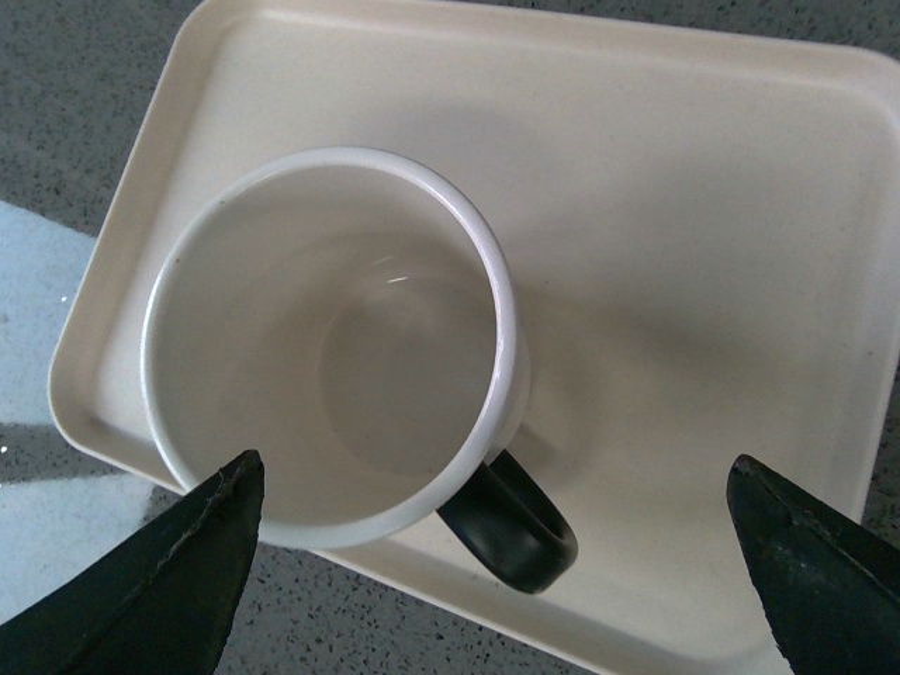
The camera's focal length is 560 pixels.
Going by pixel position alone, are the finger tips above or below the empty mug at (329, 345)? Below.
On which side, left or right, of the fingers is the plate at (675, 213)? Right.
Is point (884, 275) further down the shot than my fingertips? No.
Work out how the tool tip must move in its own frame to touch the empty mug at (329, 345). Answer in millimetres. Left 56 millimetres / down 41 millimetres / forward 114 millimetres.
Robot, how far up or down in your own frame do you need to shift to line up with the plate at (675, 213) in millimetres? Up 9 millimetres.
